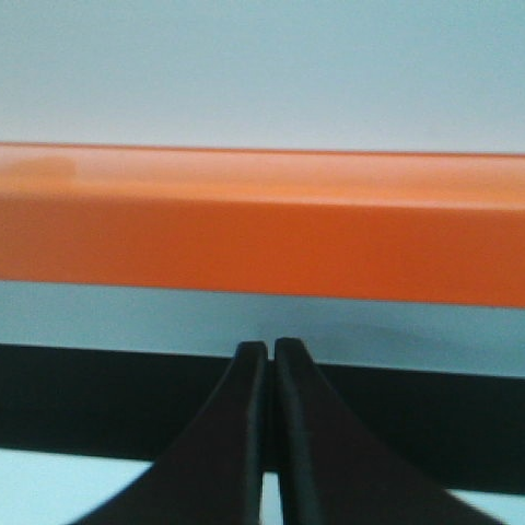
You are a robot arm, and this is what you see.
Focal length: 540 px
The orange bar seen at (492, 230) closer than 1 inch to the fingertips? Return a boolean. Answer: False
